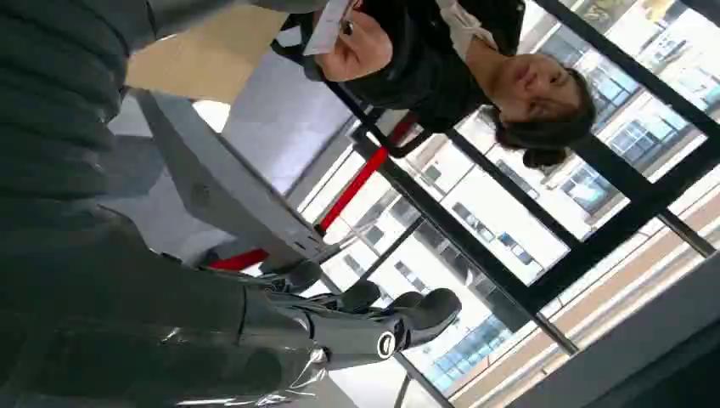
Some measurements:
Measure the straight-line distance from the surface at (x=174, y=51) to the surface at (x=286, y=241). Measure in m. Leave out the unit.
0.85
Compare the depth of the surface at (x=174, y=51) and the surface at (x=255, y=231); which is closer to the camera?
surface at (x=174, y=51)
how far away is the surface at (x=200, y=172) from the camera in this shot
Measure in m. Leave out the unit.
1.38
How far off is the surface at (x=192, y=51) from whoever took this picture, in m? Leave out the unit.
0.57
Tell me the distance between the camera and the surface at (x=286, y=241). Measure in m. Leave out the unit.
1.31
What's the camera depth reading for the surface at (x=140, y=80), in m? Leave out the unit.
0.53
Report the depth value at the surface at (x=329, y=144). Measure in m. Leave out the unit.
3.63
